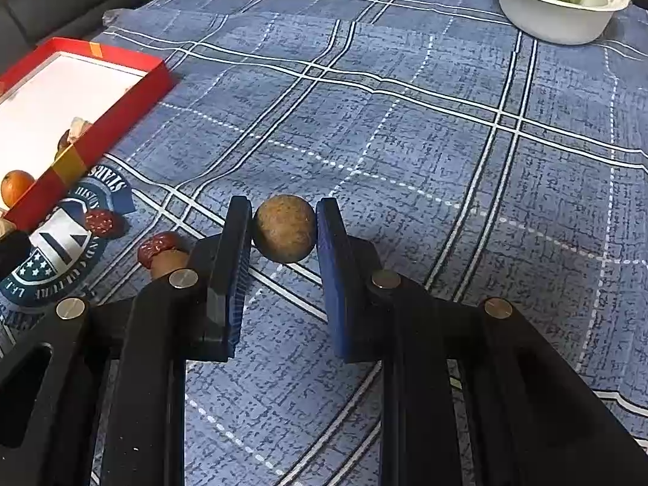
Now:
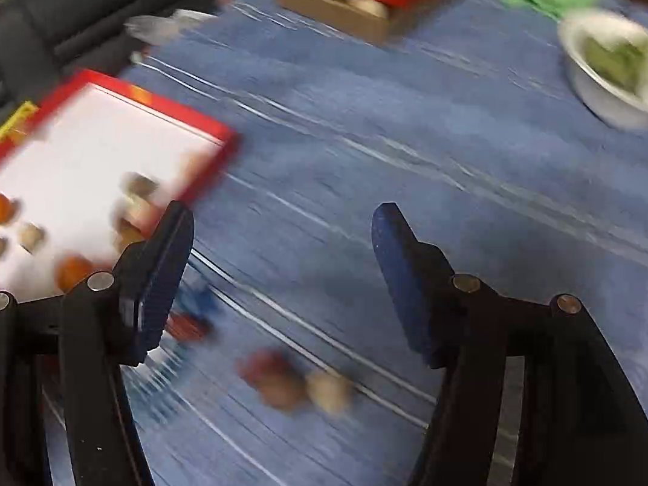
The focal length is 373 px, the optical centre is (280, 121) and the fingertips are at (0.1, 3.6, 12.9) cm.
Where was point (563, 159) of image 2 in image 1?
[485, 66]
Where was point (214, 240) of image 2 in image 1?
[138, 151]
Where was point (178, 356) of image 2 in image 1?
[89, 249]
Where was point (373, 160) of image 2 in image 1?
[290, 77]
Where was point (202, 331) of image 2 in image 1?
[112, 224]
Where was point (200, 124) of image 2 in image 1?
[140, 66]
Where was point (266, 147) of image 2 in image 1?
[195, 77]
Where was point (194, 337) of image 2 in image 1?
[104, 230]
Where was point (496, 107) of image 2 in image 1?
[418, 29]
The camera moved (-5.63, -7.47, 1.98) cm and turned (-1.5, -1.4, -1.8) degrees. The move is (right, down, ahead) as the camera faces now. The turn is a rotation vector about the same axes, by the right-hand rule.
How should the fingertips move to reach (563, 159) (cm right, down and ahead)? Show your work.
Same point in image 1: (485, 66)
Lens distortion: too large to triangulate
Depth by eye ≈ 23.2 cm
Right of the camera ≈ 22.5 cm
Down from the camera ≈ 3.0 cm
Offset = (right, down, depth) - fingertips = (22.5, 3.0, 23.2) - (0.1, 3.6, 12.9) = (22.4, -0.6, 10.3) cm
Would closing now pinch that exact spot? no
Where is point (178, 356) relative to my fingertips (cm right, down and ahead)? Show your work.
Same point in image 1: (89, 249)
Lens distortion: too large to triangulate
Depth by eye ≈ 19.8 cm
Right of the camera ≈ -6.6 cm
Down from the camera ≈ 15.1 cm
Offset = (right, down, depth) - fingertips = (-6.6, 15.1, 19.8) - (0.1, 3.6, 12.9) = (-6.7, 11.5, 6.9) cm
Would closing now pinch that exact spot? no
